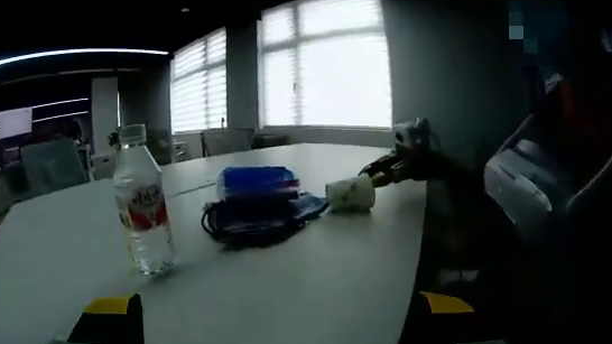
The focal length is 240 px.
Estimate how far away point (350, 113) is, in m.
2.505
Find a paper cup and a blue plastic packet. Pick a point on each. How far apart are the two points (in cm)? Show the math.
Paper cup: at (351, 193), depth ≈ 43.1 cm
Blue plastic packet: at (258, 182), depth ≈ 41.8 cm
Difference in the image plane ≈ 17.2 cm
Depth difference = 43.1 − 41.8 = 1.3 cm
Total distance = √(difference in the image plane² + depth difference²) = √(17.2² + 1.3²) = 17.2 cm
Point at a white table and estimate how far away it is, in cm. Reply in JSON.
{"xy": [299, 328], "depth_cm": 17.9}
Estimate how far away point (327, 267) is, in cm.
27.4
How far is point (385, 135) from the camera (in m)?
2.308
